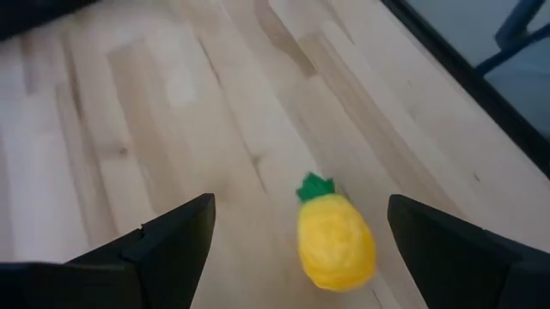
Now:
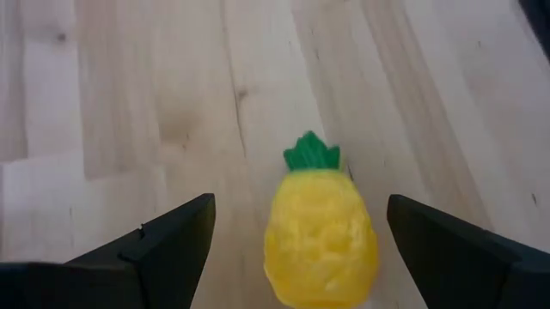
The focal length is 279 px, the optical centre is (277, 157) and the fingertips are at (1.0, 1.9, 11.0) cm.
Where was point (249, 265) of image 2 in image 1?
[291, 276]
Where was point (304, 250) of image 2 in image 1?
[323, 247]
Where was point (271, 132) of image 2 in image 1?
[283, 180]
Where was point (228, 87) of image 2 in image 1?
[245, 156]
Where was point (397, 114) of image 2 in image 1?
[368, 146]
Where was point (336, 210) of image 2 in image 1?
[339, 218]
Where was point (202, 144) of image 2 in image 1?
[237, 199]
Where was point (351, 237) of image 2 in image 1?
[351, 232]
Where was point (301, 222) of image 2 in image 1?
[318, 232]
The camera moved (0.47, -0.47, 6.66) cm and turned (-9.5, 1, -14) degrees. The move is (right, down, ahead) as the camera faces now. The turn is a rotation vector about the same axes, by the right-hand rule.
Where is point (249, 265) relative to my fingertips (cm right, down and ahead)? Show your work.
Match in image 1: (291, 276)
Lens distortion: small
Corrected for the turn = (291, 276) rotated by (9.5, -1, 14) degrees = (263, 224)
Disparity in y = 224 - 265 = -41 px
Pixels from centre = 224 - 157 = 67 px
Depth = (focal length * move down - pixels from centre * move ahead) / disparity = (279 * (-0.47) - 67 * 6.66) / (-41) = (-131.13 - 446.22) / (-41) = -577.35 / (-41) = 14.1 cm
Right of the camera = (x - centre x) * depth / focal length = (249 - 277) * 14.1 / 279 = -1.4 cm
Down from the camera = (y - centre y) * depth / focal length = (265 - 157) * 14.1 / 279 = 5.5 cm
From the fingertips = (right, down, depth) - fingertips = (-1.4, 5.5, 14.1) - (1.0, 1.9, 11.0) = (-2.4, 3.6, 3.1) cm
Would the fingertips close on that exact spot? no
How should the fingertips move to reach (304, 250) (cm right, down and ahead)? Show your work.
Match in image 1: (323, 247)
Lens distortion: small
Corrected for the turn = (323, 247) rotated by (9.5, -1, 14) degrees = (300, 206)
Disparity in y = 206 - 250 = -44 px
Pixels from centre = 206 - 157 = 49 px
Depth = (focal length * move down - pixels from centre * move ahead) / disparity = (279 * (-0.47) - 49 * 6.66) / (-44) = (-131.13 - 326.34) / (-44) = -457.47 / (-44) = 10.4 cm
Right of the camera = (x - centre x) * depth / focal length = (304 - 277) * 10.4 / 279 = 1.0 cm
Down from the camera = (y - centre y) * depth / focal length = (250 - 157) * 10.4 / 279 = 3.5 cm
From the fingertips = (right, down, depth) - fingertips = (1.0, 3.5, 10.4) - (1.0, 1.9, 11.0) = (0.0, 1.6, -0.6) cm
Would the fingertips close on that exact spot? maybe
